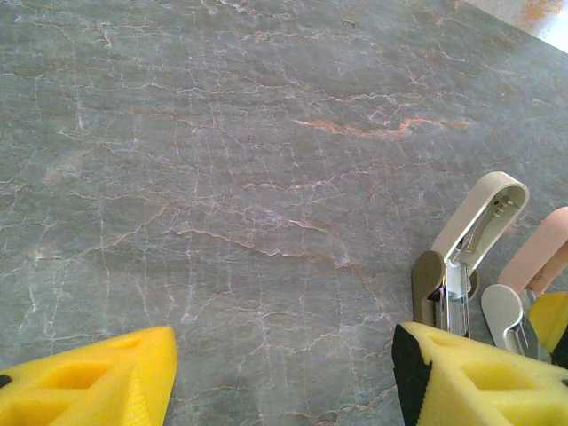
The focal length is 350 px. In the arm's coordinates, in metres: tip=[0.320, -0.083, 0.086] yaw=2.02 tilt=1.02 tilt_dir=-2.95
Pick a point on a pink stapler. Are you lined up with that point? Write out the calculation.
Pink stapler: pixel (543, 249)
Where the gripper would land if it went straight down: (221, 370)
Offset right in the picture ≈ 0.165 m
Offset up in the picture ≈ 0.062 m
Picture right, in the arm's axes = (cos(yaw), sin(yaw)) = (cos(2.02), sin(2.02)) = (-0.434, 0.901)
Picture up, in the arm's axes = (-sin(yaw), cos(yaw)) = (-0.901, -0.434)
Move = offset right * picture right + offset up * picture up = 0.165 * (-0.434, 0.901) + 0.062 * (-0.901, -0.434) = (-0.127, 0.122) m
Target = tip + move = (0.320, -0.083) + (-0.127, 0.122) = (0.193, 0.039) m
Length of the move = sqrt((-0.127)^2 + 0.122^2) = 0.176 m
Lined up (within 0.02 m)? 0.176 >= 0.02, so no
